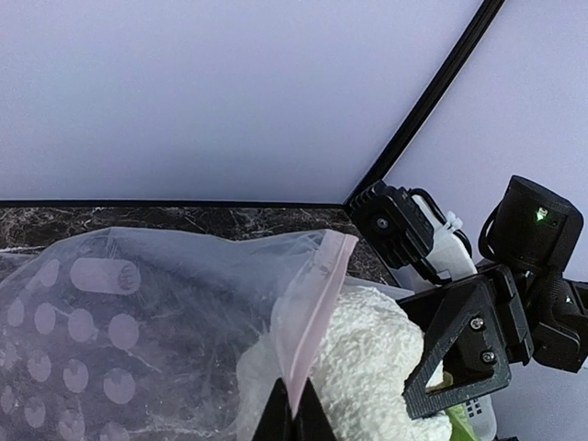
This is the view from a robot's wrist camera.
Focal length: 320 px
Input: Tell me which of the spot at pixel <226, 63> and the spot at pixel <424, 83> sits nearer to the lens. Answer in a sentence.
Output: The spot at pixel <226, 63> is nearer.
Input: Judging from the image, how far is the spot at pixel <39, 106> from the spot at pixel <182, 297>? (in cm) Tell me briefly.
Output: ~32 cm
Input: How far apart are the spot at pixel <424, 83> and the spot at pixel <141, 383> in real space, point to point? (in cm) Answer in a sentence.
Output: I'd say 75 cm.
Input: Estimate the real-world distance between the spot at pixel <97, 22> and the spot at pixel <162, 125>. (in cm) Answer in a sentence.
Output: I'd say 19 cm.
Input: Is it the case that the spot at pixel <182, 297> lies farther from the camera than the spot at pixel <141, 383>?
Output: yes
Input: Camera-wise, the spot at pixel <162, 125> or the spot at pixel <39, 106>, which is closer? Answer in a sentence.
Output: The spot at pixel <39, 106> is the nearer one.
Input: Please tell me the depth of the spot at pixel <97, 22> as seen from the camera. (in cm) Answer in a sentence.
Output: I'd say 28 cm.
